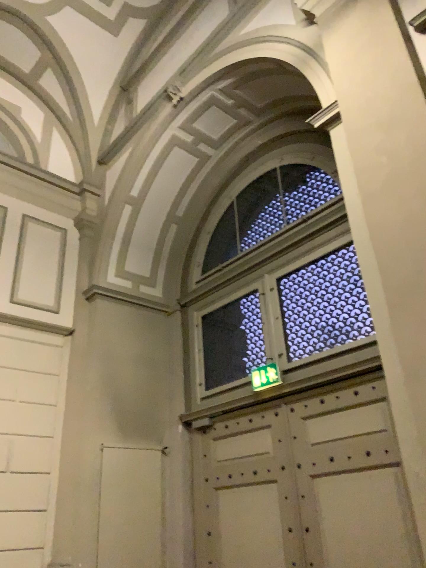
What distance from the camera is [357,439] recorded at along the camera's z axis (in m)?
3.98

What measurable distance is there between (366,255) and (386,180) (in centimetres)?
47

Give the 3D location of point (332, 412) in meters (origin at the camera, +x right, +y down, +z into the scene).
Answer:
(1.08, 1.20, 4.23)

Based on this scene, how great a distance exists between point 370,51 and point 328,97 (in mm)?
424

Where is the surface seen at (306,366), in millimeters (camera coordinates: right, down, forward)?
(900, 840, 4531)

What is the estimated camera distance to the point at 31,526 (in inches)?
187

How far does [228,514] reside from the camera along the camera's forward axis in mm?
4820

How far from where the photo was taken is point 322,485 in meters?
4.11

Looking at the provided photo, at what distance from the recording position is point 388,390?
2668 mm

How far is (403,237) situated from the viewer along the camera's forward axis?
266 centimetres

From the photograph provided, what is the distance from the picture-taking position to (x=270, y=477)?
452 centimetres

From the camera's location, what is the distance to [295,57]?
4164 millimetres

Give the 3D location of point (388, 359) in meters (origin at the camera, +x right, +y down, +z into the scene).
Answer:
(0.99, 0.46, 2.66)

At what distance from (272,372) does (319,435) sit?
0.75m

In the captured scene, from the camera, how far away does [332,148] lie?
3.57 metres

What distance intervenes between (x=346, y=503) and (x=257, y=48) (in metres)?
4.17
